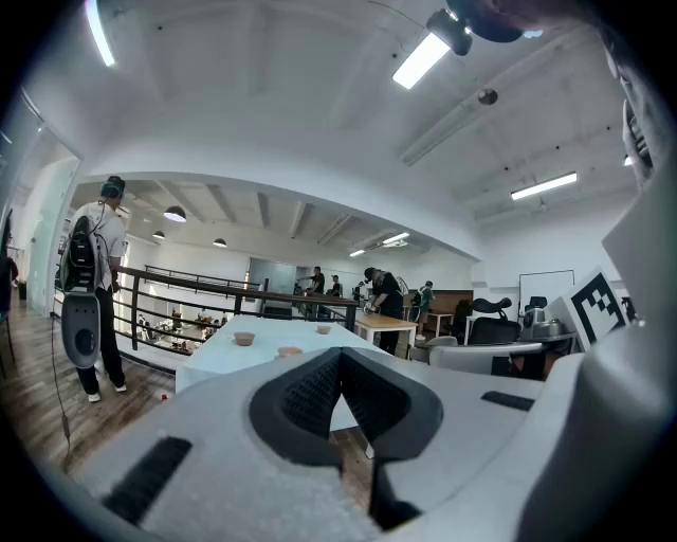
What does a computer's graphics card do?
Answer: It works out the images that are shown on the screen and can also speed up calculations that run in parallel.
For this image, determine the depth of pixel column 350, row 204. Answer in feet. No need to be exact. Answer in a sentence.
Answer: I'd estimate 6 ft.
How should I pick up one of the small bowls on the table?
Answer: Grip it gently by the rim or sides and keep it level so that anything inside doesn't spill.
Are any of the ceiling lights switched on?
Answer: Yes, several long ceiling lights are glowing.
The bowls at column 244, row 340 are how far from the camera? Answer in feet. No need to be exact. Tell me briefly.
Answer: Approximately 2 ft.
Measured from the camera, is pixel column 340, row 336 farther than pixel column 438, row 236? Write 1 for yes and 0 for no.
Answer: 0
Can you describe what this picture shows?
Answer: A gripper is held in front of a pale table with a few small bowls on it, in a bright white room with a railing, several people and some office furniture.
